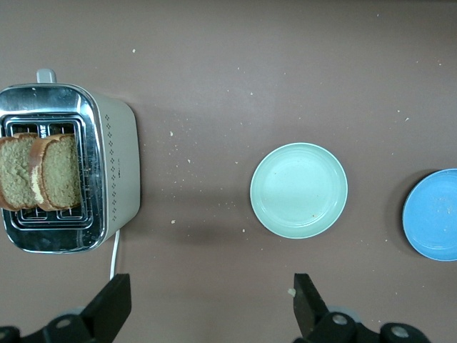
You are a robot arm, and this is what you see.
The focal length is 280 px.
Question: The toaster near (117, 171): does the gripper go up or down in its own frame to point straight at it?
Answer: It's up.

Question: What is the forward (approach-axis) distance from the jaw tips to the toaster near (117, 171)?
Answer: 28.4 cm ahead.

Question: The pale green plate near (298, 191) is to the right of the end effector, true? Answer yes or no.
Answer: yes

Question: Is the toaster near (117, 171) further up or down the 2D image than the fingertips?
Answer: The toaster near (117, 171) is further up in the 2D image.

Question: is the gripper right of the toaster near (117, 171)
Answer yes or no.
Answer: yes

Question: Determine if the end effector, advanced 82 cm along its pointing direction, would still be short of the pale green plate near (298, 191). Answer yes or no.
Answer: no

